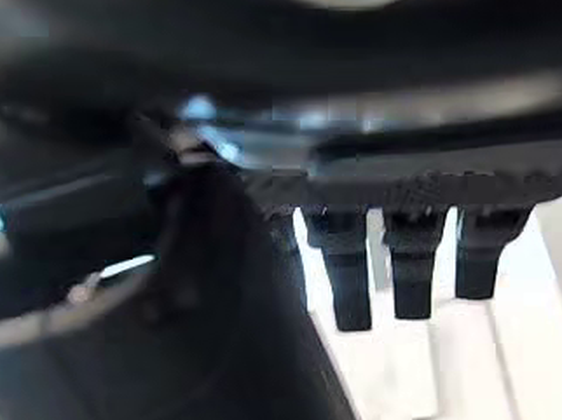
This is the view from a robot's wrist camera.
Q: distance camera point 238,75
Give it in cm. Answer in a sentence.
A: Point 238,75 sits 5.6 cm from the camera.
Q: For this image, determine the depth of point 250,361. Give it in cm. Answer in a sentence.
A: Along the camera's viewing axis, point 250,361 is 6.1 cm out.
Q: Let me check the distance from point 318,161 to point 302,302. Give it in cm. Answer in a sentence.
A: The estimated distance from point 302,302 to point 318,161 is 2.0 cm.
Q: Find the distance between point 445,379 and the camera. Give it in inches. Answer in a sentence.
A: The camera sees point 445,379 at a depth of 23.2 in.
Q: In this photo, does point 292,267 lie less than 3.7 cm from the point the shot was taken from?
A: No
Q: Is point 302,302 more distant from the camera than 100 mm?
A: No
